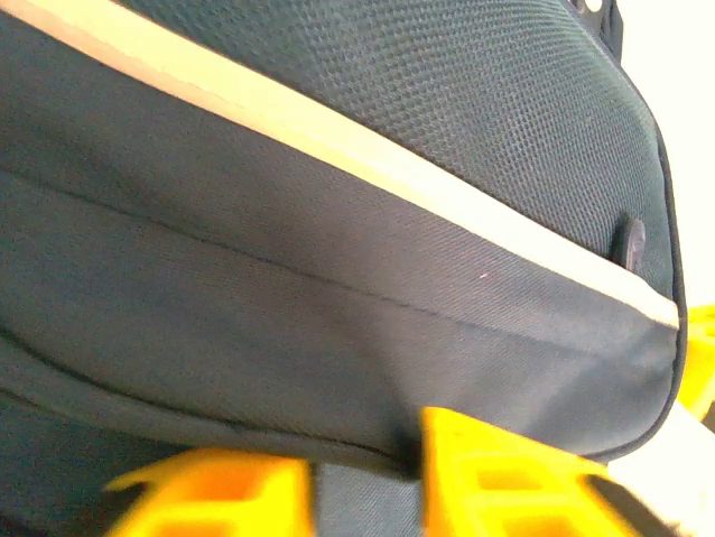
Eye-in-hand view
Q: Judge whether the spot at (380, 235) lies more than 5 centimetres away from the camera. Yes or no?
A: Yes
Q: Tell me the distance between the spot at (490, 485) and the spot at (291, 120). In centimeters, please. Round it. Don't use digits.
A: Seven centimetres
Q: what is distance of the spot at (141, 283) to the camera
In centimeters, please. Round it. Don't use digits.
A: Eight centimetres
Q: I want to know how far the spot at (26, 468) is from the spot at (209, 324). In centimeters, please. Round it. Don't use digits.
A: Four centimetres
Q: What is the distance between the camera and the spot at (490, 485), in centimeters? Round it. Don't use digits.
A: Seven centimetres
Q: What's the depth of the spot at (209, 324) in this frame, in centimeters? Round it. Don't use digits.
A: Eight centimetres
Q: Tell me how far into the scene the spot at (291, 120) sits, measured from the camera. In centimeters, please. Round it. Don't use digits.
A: Eight centimetres
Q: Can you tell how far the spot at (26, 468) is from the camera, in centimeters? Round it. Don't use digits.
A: Seven centimetres
